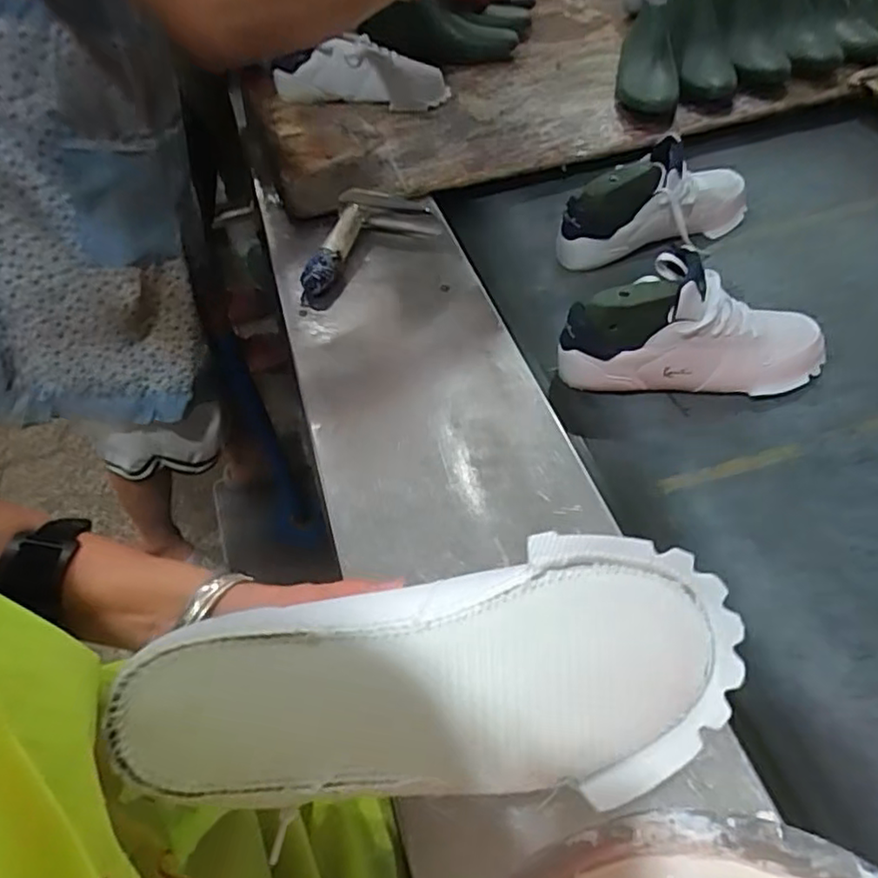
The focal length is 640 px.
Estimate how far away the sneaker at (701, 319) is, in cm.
67.4
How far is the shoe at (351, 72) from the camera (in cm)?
107.9
